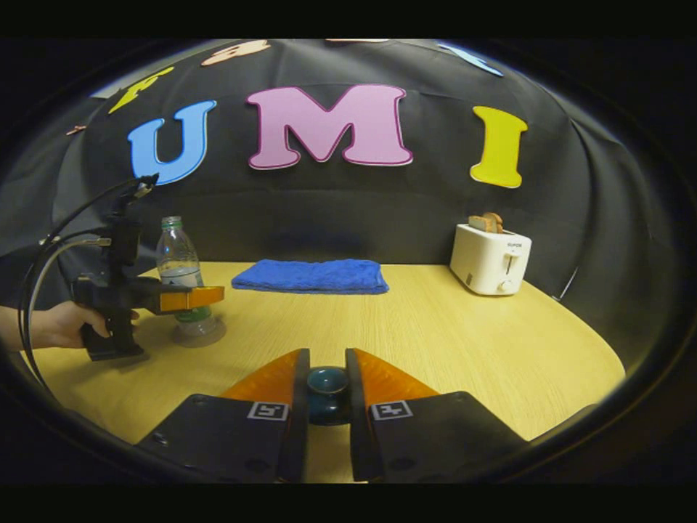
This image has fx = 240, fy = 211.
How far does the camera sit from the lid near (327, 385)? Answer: Its depth is about 0.105 metres.
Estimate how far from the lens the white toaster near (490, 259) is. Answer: It's about 0.432 metres away.
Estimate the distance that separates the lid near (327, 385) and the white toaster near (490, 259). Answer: I get 0.462 metres.
